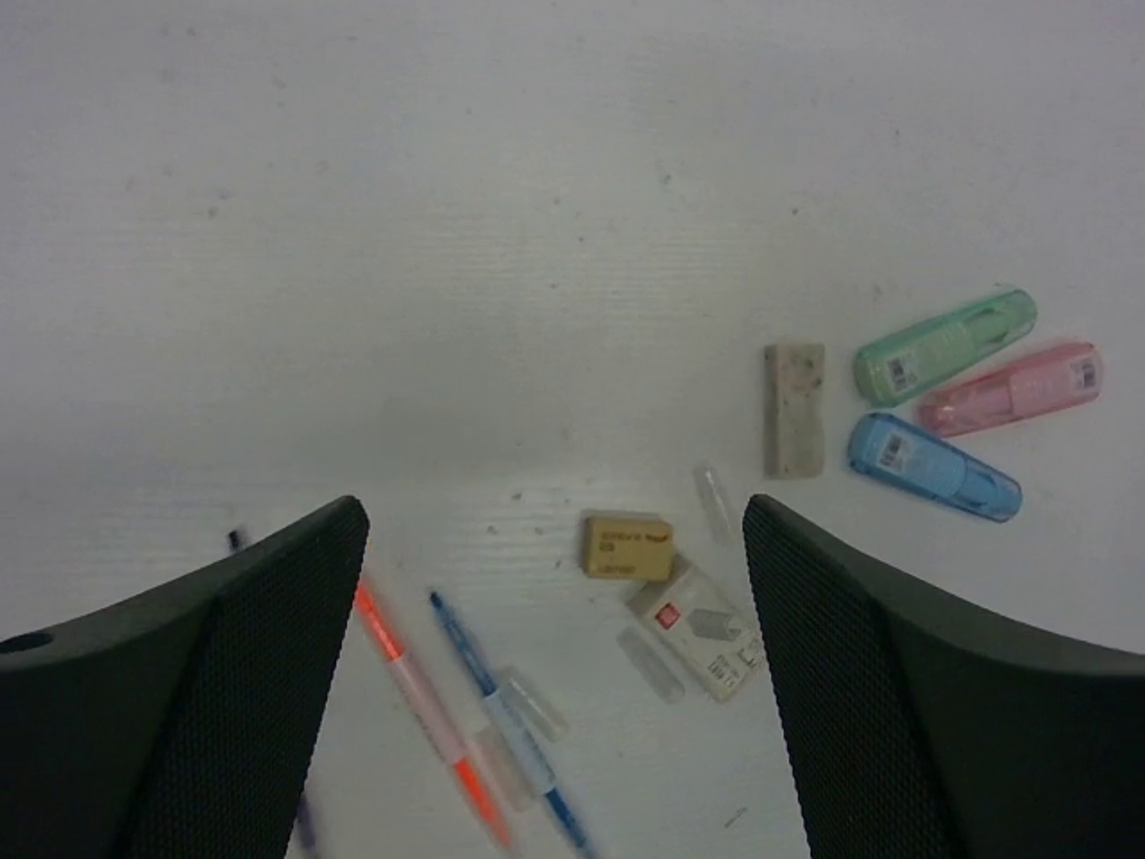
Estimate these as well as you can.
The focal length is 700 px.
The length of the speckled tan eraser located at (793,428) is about 53 millimeters.
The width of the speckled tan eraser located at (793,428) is 22 millimeters.
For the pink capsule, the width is 23 millimeters.
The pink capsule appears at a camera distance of 297 millimeters.
